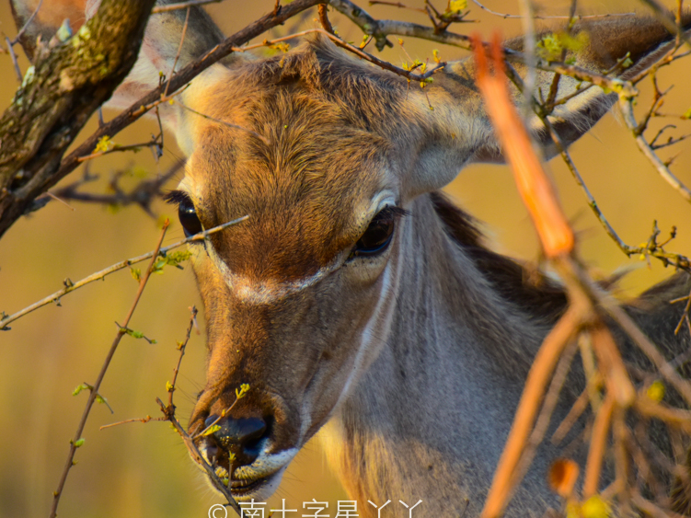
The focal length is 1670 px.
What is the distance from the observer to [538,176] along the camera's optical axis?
101 inches

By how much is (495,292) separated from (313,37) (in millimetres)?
1684

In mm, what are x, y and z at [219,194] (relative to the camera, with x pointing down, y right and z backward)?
(-258, -504, -6690)

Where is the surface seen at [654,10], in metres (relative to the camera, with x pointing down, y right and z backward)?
(-0.59, 0.73, -3.96)

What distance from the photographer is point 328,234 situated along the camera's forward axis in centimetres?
647

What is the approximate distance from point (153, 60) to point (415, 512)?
253cm

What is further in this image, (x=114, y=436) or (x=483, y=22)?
(x=483, y=22)

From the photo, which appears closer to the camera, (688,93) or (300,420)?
(300,420)

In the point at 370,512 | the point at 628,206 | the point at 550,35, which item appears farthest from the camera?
the point at 628,206

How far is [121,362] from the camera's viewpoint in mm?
17425

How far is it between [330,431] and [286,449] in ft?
5.46

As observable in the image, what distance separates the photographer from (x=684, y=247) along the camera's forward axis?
18141mm

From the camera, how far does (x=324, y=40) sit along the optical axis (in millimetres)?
7953

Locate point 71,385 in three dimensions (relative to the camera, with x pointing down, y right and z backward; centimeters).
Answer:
(129, -278, -1693)

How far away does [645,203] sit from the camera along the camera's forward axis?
19.7m

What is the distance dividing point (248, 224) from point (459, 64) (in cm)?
154

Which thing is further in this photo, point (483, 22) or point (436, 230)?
point (483, 22)

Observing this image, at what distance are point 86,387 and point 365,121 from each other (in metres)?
1.87

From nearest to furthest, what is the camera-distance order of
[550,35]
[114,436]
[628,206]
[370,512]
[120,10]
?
[120,10], [550,35], [370,512], [114,436], [628,206]

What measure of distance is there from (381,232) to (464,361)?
3.53 ft

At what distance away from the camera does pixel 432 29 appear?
4.93 metres

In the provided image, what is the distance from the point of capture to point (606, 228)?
16.4ft

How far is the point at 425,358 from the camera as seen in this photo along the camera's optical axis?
7.53 m
